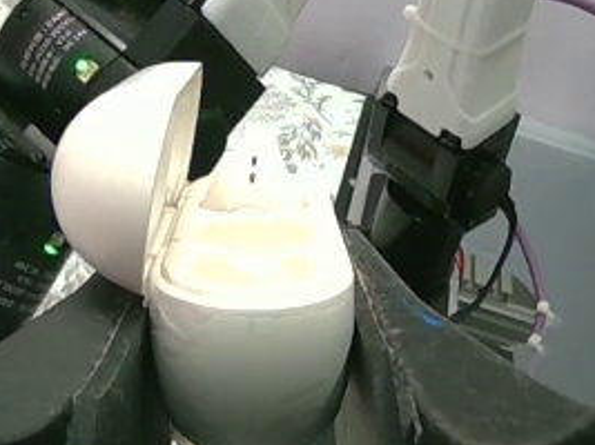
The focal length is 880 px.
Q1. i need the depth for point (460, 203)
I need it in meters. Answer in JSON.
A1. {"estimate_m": 0.535}

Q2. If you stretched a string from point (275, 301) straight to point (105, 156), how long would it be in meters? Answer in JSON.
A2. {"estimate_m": 0.025}

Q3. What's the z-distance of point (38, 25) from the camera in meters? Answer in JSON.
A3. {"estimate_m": 0.280}

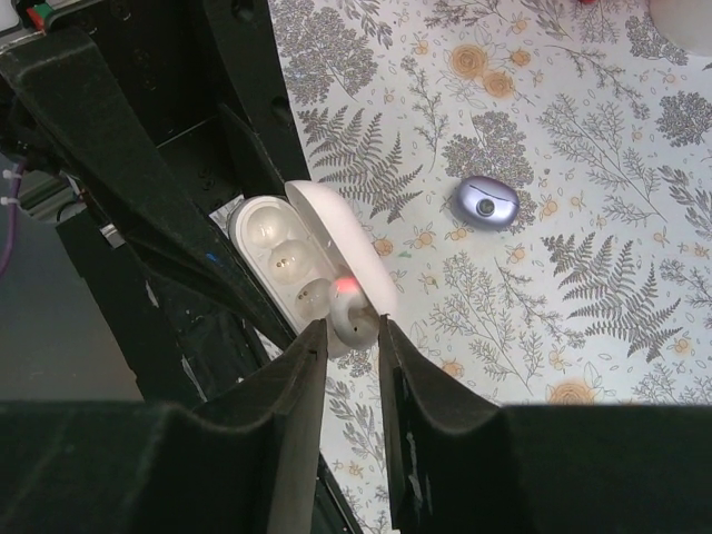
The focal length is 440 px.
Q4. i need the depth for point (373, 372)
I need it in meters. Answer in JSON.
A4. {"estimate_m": 0.432}

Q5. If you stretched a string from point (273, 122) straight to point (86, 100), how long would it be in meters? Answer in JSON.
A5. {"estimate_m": 0.057}

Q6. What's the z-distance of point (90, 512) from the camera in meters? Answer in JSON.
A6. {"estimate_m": 0.029}

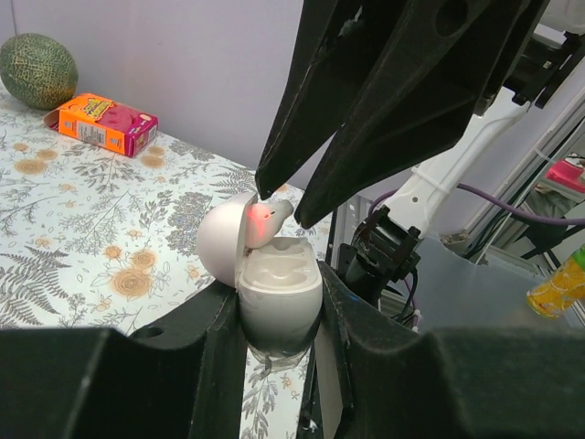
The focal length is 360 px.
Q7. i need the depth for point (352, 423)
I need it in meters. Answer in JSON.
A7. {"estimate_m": 0.070}

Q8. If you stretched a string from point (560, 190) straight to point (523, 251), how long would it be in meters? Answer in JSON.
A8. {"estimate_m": 0.504}

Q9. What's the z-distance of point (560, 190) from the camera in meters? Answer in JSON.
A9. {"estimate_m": 1.339}

